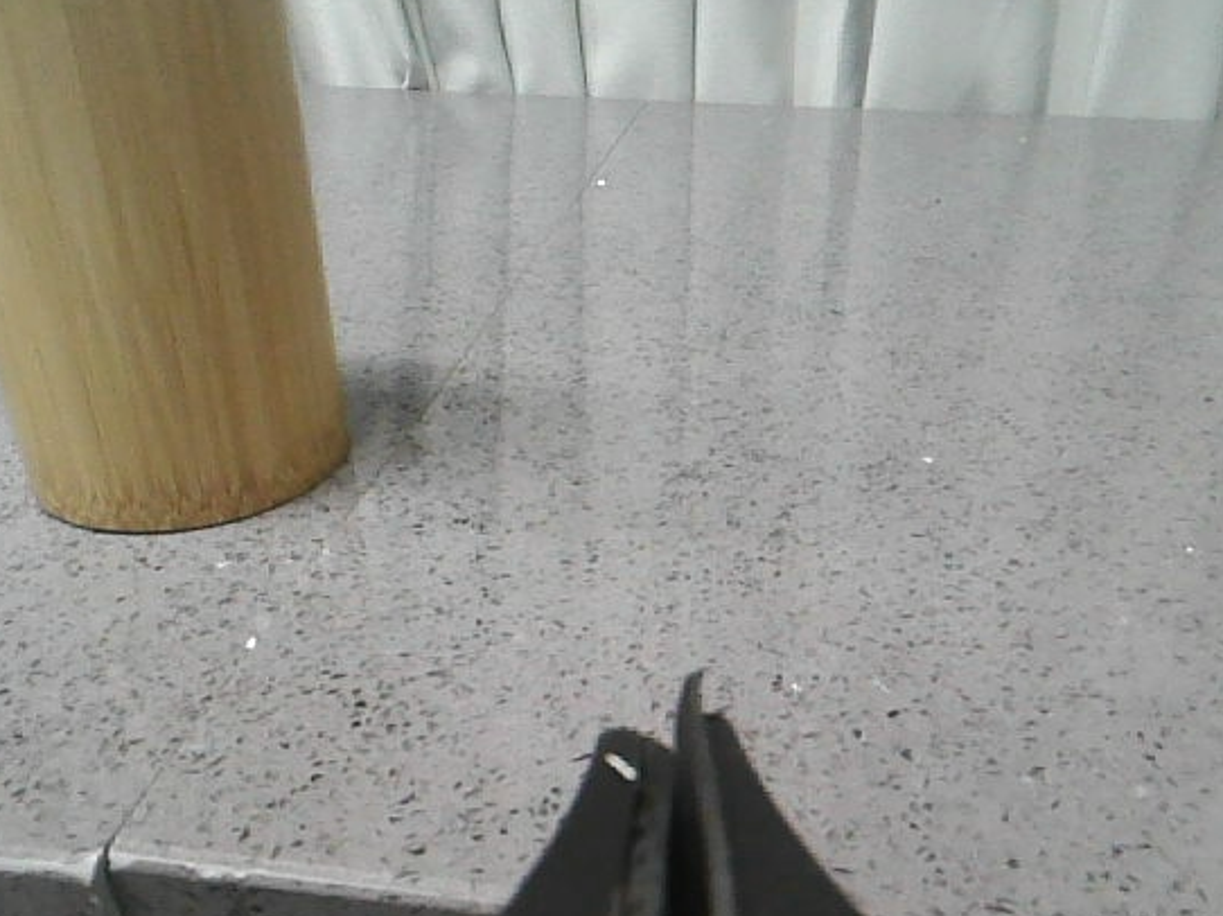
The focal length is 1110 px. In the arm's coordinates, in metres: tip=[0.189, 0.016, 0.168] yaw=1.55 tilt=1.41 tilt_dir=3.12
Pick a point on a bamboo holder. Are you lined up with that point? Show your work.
Bamboo holder: at (120, 131)
Going straight down, the gripper lands: below the picture
Error right in the picture ≈ -0.109 m
Error up in the picture ≈ 0.149 m
Picture right, in the arm's axes = (cos(yaw), sin(yaw)) = (cos(1.55), sin(1.55)) = (0.021, 1.000)
Picture up, in the arm's axes = (-sin(yaw), cos(yaw)) = (-1.000, 0.021)
Move = error right × picture right + error up × picture up = -0.109 × (0.021, 1.000) + 0.149 × (-1.000, 0.021) = (-0.151, -0.106) m
Target = tip + move = (0.189, 0.016) + (-0.151, -0.106) = (0.038, -0.090) m
Length of the move = √((-0.151)² + (-0.106)²) = 0.184 m
Lined up (within 0.02 m)? 0.184 ≥ 0.02, so no
